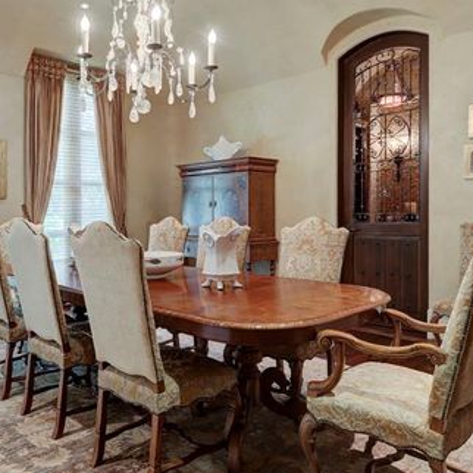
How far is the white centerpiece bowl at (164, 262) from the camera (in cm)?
290.6
